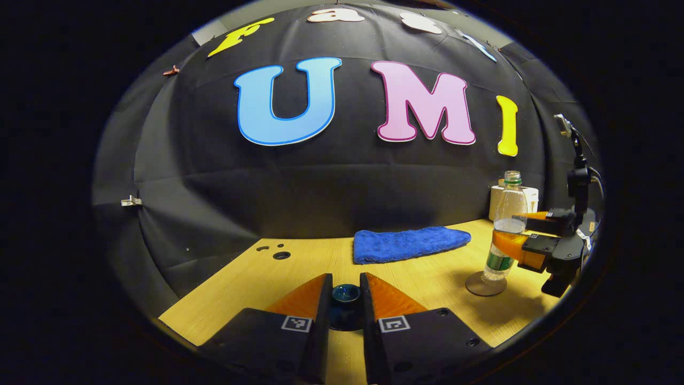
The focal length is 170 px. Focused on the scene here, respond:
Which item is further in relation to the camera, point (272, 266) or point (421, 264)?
point (272, 266)

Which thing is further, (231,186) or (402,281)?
(231,186)

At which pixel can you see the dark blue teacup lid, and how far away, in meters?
(345, 302), 0.097 meters

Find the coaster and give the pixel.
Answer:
[485,285]

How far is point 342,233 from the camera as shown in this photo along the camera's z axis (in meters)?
0.551

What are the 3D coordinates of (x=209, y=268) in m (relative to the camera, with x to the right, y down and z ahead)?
(-0.526, 0.334, 0.457)

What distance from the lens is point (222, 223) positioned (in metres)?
0.511

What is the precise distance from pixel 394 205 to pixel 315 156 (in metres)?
0.282

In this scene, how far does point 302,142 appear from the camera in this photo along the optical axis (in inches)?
16.72

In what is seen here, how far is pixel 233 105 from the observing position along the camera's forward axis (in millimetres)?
364

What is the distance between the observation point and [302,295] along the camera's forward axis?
3.80 inches

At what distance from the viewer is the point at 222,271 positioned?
325 mm

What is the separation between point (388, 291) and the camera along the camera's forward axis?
0.324ft

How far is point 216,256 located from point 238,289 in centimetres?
37.3

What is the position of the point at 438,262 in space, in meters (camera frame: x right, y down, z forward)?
(0.235, 0.188, 0.333)

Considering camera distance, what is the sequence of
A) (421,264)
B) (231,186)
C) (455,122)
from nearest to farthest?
(421,264) < (455,122) < (231,186)

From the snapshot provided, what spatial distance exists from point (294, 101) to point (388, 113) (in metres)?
0.257

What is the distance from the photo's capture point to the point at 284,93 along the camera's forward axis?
14.67 inches

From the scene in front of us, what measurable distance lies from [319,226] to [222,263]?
46.3 centimetres
